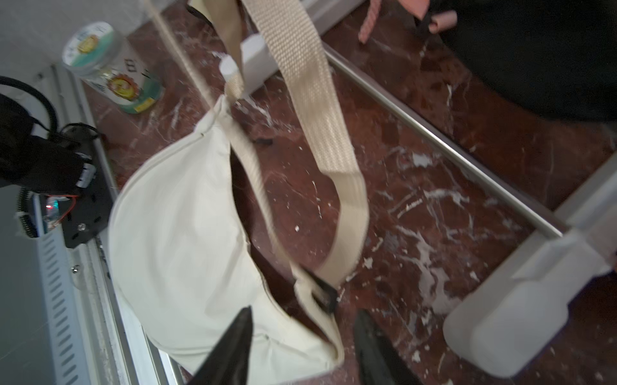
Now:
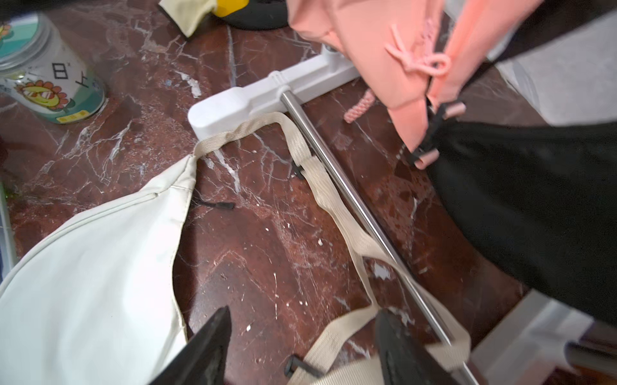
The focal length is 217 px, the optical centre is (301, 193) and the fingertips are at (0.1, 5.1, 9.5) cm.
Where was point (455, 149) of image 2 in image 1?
[475, 4]
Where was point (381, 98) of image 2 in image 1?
out of view
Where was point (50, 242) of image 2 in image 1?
[135, 181]
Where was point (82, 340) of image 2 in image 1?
[171, 253]
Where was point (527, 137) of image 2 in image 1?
out of view
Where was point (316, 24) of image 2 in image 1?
out of view
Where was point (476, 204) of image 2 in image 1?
[515, 53]
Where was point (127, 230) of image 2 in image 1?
[187, 166]
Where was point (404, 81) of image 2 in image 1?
out of view
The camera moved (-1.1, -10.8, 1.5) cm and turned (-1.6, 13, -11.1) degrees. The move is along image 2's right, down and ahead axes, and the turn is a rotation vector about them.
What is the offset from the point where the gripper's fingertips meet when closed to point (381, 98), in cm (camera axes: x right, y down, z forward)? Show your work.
Same point in image 1: out of view, so can't triangulate
Depth ≈ 21.0 cm
Right of the camera ≈ 7.8 cm
Down from the camera ≈ -8.6 cm
From the fingertips = (right, down, depth) - fingertips = (7.8, -8.6, 21.0) - (0.1, 5.1, 9.5) = (7.7, -13.7, 11.5) cm
Is that point where the fingertips would close? no
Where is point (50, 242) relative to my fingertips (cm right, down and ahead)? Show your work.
Same point in image 1: (135, 181)
Lens distortion: small
Without the rotation = (135, 181) rotated by (1.6, -13, 11.1) degrees = (46, 126)
Shift in y = 126 - 242 = -116 px
Pixels from centre = 126 - 193 = -67 px
Depth = (focal length × move down - pixels from centre × move ahead) / shift = (217 × (-10.8) - (-67) × 1.5) / (-116) = (-2343.6 - (-100.5)) / (-116) = -2243.1 / (-116) = 19.3 cm
Right of the camera ≈ -22.4 cm
Down from the camera ≈ 4.1 cm
From the fingertips = (right, down, depth) - fingertips = (-22.4, 4.1, 19.3) - (0.1, 5.1, 9.5) = (-22.5, -1.0, 9.8) cm
Is that point where the fingertips would close? no
